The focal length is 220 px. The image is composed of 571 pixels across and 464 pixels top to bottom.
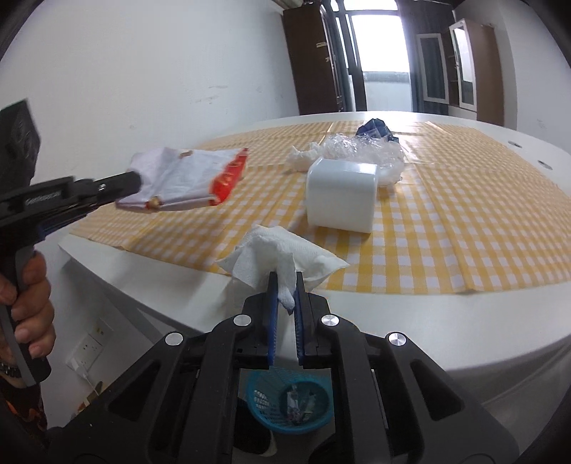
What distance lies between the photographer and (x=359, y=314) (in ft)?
0.423

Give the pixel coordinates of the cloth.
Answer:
[446,228]

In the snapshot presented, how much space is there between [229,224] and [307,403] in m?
0.723

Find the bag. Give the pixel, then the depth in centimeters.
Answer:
(186, 182), 15.3 centimeters

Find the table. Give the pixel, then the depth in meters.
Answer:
(410,328), 0.109 meters

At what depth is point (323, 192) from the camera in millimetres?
182

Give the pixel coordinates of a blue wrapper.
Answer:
(377, 129)

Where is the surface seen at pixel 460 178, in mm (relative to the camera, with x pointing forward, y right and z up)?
(252, 273, 74)

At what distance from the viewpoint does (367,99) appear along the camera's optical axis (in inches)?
117.45

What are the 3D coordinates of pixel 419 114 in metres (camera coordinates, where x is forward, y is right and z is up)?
(0.848, 0.686, 0.567)

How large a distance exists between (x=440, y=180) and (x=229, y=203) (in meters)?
0.312

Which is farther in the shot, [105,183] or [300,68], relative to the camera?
[300,68]

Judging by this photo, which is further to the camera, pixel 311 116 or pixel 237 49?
pixel 237 49

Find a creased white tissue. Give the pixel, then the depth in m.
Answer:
[282,257], 0.110 m

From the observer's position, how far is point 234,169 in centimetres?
16.6

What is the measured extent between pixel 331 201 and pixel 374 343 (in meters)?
0.132

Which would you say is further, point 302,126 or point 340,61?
point 340,61

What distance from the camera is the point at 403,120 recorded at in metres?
0.687

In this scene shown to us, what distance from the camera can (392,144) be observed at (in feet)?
0.881

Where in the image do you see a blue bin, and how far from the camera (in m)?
(289, 403), 0.581 m

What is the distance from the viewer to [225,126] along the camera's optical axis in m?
1.152

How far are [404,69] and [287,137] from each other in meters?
3.429

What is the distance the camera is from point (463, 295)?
0.113 meters
